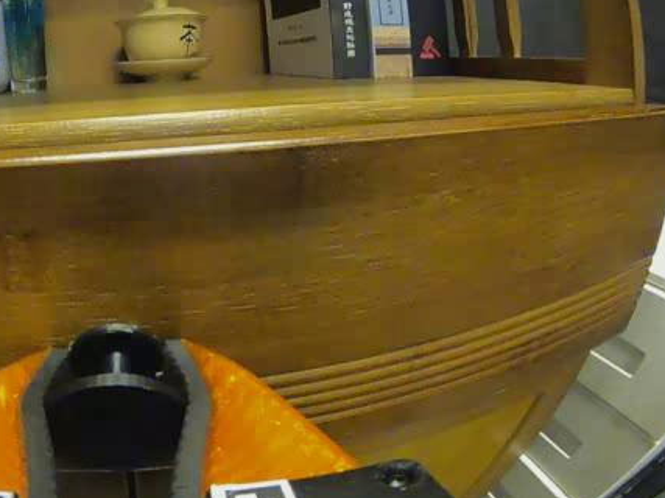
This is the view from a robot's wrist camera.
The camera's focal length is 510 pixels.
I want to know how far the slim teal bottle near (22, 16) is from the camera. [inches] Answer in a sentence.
The camera sees the slim teal bottle near (22, 16) at a depth of 13.1 inches.

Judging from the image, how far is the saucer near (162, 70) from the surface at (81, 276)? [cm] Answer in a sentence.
The actual distance between the saucer near (162, 70) and the surface at (81, 276) is close to 32.5 centimetres.

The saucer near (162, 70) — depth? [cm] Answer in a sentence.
The estimated depth of the saucer near (162, 70) from the camera is 39.9 centimetres.

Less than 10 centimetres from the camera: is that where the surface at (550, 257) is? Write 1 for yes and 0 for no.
0

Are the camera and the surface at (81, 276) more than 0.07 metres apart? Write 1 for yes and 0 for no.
1

